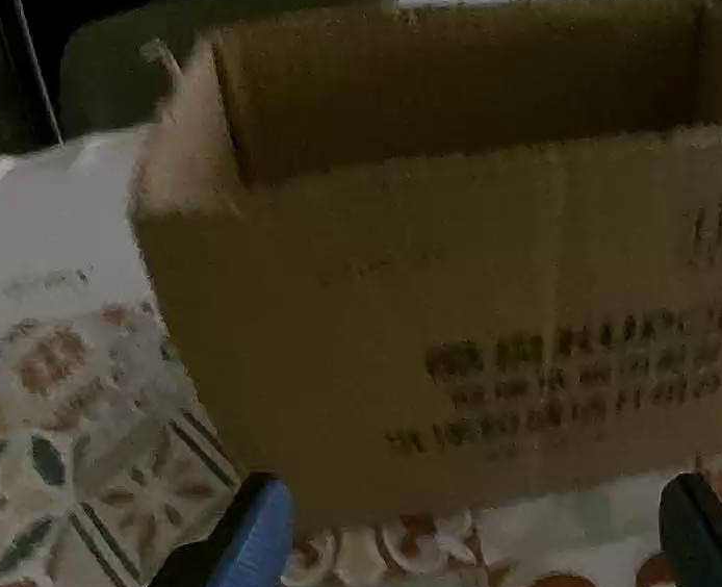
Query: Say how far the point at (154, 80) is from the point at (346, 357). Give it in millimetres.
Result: 550
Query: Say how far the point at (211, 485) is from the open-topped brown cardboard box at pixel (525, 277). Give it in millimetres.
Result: 174
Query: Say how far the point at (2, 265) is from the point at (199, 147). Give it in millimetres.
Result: 328
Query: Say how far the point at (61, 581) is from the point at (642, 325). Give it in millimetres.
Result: 249
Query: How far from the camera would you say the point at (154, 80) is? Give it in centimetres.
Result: 61.8
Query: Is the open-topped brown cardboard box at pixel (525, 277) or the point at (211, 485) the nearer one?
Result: open-topped brown cardboard box at pixel (525, 277)
